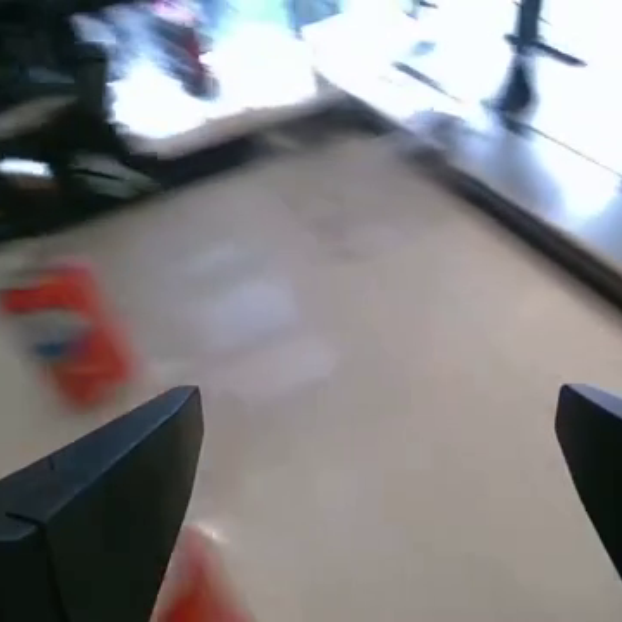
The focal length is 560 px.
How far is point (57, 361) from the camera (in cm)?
38.6
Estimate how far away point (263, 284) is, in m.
0.520
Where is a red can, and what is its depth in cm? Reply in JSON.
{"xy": [56, 308], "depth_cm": 36.3}
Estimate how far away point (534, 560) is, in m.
0.310
